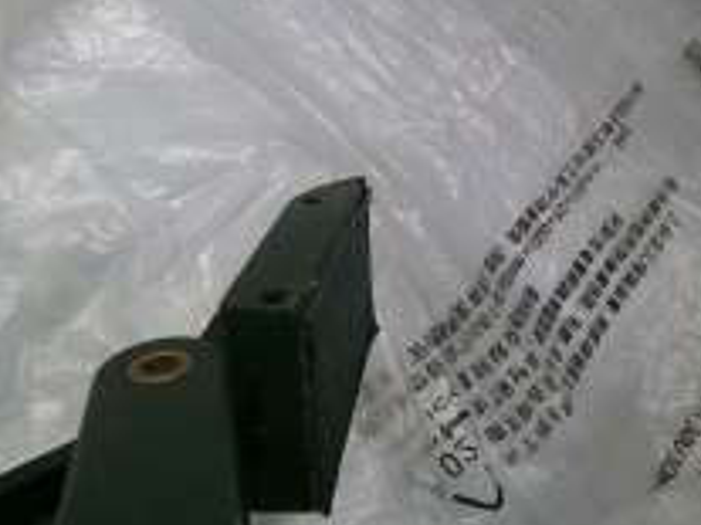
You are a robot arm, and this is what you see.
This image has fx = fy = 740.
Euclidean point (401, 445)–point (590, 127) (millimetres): 86
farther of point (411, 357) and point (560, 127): point (560, 127)
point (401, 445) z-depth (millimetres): 119
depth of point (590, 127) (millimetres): 159
